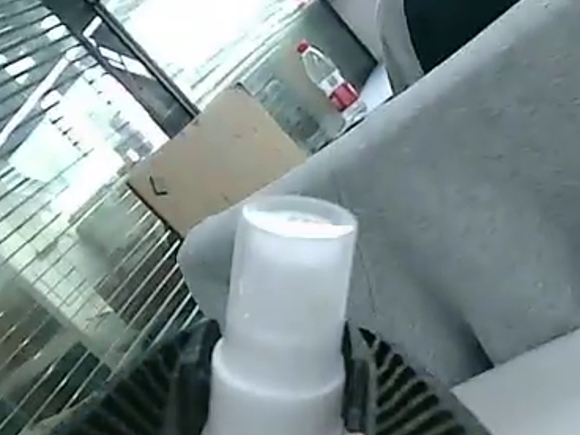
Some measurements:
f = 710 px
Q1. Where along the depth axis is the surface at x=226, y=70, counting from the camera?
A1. about 1.352 m

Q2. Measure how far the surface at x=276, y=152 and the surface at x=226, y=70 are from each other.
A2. about 0.216 m

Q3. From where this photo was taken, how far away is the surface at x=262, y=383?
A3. about 0.118 m

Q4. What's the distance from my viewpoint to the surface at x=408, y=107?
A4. about 0.370 m

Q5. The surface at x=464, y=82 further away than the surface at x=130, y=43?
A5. no

